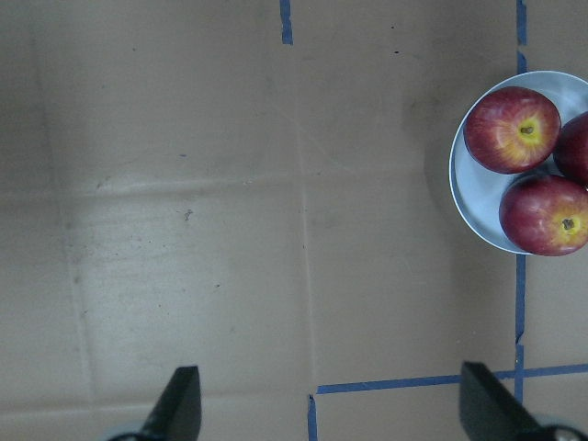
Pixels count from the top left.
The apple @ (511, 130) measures 79 millimetres across.
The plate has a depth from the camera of 443 millimetres.
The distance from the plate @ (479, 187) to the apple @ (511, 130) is 84 millimetres.
